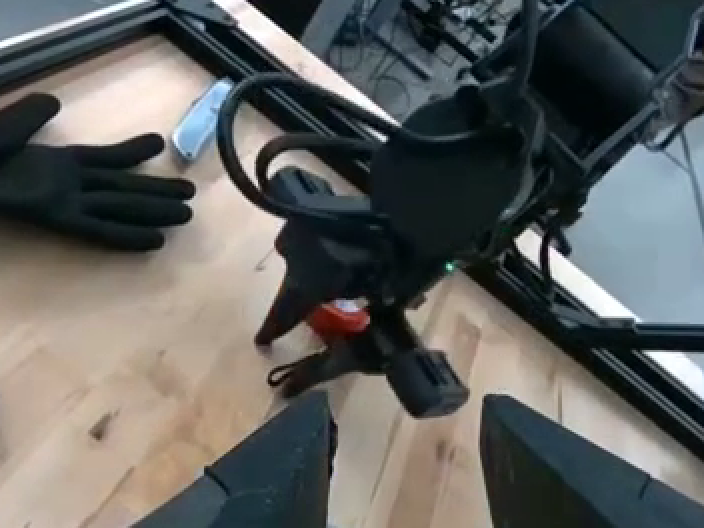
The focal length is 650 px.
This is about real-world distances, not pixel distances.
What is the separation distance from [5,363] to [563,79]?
31.8cm

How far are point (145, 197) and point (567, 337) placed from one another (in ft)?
1.411

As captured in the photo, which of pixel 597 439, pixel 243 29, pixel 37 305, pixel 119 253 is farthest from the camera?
pixel 243 29

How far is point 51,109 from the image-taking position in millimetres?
448

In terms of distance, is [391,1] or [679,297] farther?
[391,1]

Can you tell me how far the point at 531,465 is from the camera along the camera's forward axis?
0.081 meters

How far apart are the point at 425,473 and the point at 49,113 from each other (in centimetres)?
35.8

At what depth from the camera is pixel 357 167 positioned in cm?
63.7

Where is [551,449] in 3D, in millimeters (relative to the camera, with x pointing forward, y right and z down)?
(81, 25, 23)

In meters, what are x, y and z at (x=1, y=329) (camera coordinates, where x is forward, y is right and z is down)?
(0.339, -0.187, 0.035)

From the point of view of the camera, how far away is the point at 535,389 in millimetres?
584

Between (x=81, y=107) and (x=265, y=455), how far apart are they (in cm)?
47.4

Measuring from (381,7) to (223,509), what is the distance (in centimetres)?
325.0

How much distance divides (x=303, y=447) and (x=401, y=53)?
3.151 metres

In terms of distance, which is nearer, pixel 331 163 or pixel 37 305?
pixel 37 305

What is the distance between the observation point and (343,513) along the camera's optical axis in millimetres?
383

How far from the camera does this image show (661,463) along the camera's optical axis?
0.623m

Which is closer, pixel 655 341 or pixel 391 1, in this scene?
pixel 655 341

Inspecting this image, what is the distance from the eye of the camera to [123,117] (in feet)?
1.668

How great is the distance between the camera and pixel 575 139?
33.0 cm

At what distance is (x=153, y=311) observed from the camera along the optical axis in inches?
15.91

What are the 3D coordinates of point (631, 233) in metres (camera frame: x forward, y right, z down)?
(2.900, 1.238, -0.136)

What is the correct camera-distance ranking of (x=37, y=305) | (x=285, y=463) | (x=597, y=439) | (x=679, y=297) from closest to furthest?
(x=285, y=463) → (x=37, y=305) → (x=597, y=439) → (x=679, y=297)
